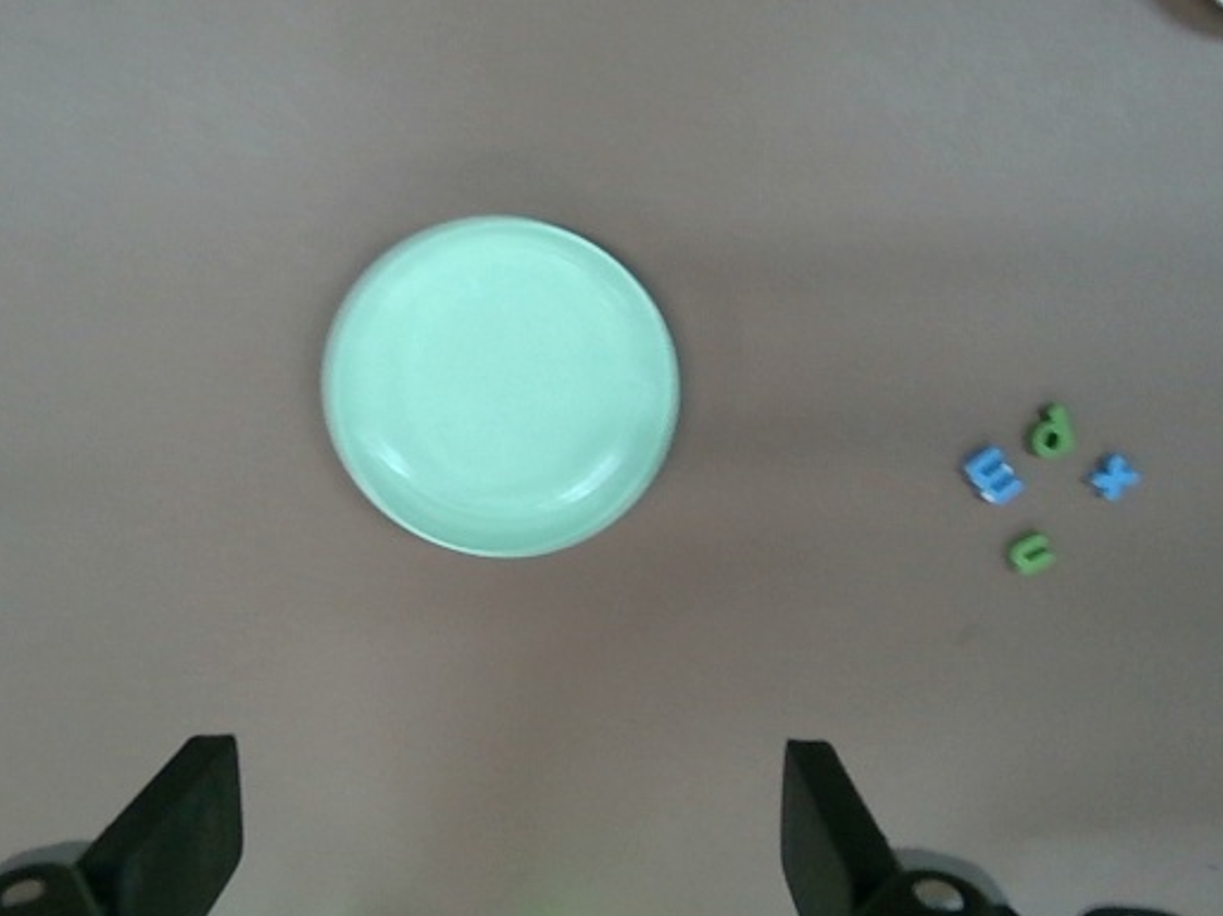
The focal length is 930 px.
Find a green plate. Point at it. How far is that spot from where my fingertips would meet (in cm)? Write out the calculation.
Where the fingertips would meet: at (511, 791), depth ≈ 16.4 cm
Green plate: at (500, 384), depth ≈ 55.3 cm
Ahead = object depth - fingertip depth = 55.3 - 16.4 = 38.9 cm
Right of the fingertips ≈ -3.0 cm
Down from the fingertips ≈ -9.7 cm
Total distance = √(ahead² + right² + down²) = √(38.9² + (-3.0)² + (-9.7)²) = 40.2 cm
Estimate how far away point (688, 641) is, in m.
0.62
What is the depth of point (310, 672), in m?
0.60
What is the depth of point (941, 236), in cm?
55.5
